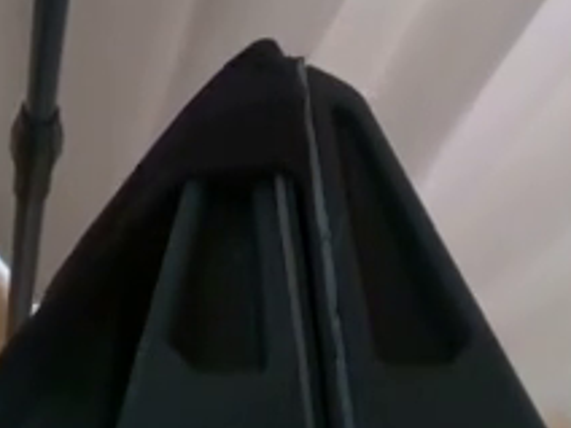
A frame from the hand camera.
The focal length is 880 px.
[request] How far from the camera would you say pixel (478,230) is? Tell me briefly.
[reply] Around 1.045 m.
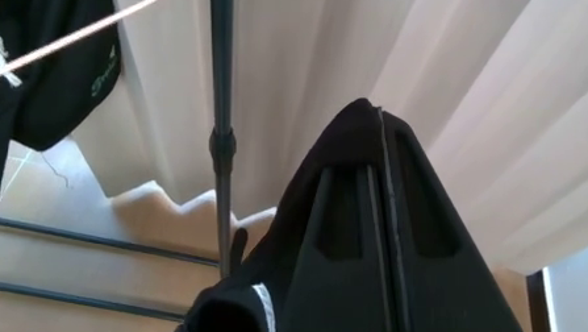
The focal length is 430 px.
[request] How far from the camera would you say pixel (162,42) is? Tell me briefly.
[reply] Around 0.805 m.
